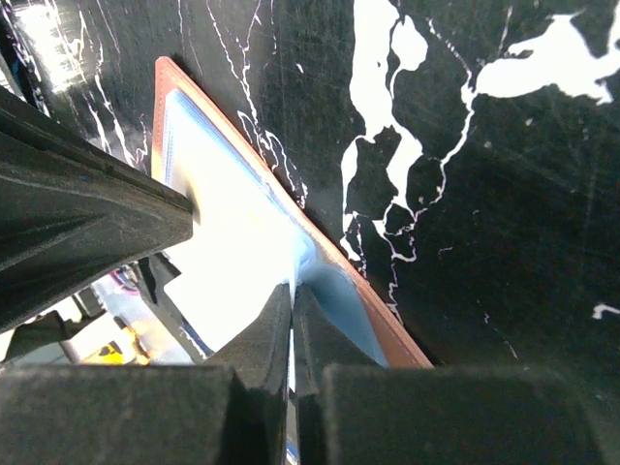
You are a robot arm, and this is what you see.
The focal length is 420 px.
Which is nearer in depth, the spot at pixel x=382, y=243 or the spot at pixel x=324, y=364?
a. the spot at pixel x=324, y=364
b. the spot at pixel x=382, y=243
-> a
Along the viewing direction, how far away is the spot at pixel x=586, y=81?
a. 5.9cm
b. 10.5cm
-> a
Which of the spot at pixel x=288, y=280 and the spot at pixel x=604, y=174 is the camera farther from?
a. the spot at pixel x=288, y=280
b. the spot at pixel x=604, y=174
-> a
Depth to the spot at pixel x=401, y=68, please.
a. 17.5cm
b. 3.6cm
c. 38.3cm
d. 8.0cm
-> d
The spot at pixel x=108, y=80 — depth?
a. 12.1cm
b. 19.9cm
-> b
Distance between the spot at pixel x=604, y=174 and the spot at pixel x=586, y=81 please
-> 1.4cm
